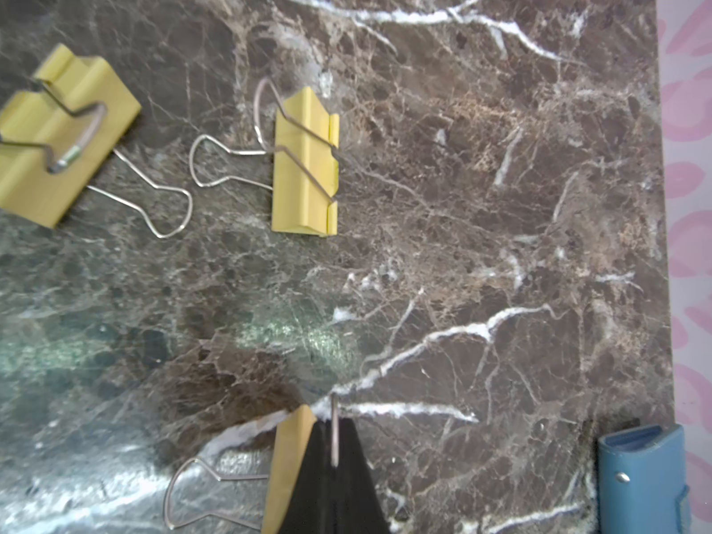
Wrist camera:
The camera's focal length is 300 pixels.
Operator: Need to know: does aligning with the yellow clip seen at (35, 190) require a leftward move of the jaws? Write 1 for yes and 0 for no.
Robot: 1
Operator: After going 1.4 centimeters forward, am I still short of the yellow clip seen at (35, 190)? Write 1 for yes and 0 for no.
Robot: 1
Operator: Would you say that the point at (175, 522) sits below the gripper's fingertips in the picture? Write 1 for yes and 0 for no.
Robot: 1
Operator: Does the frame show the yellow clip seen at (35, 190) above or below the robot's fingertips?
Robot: above
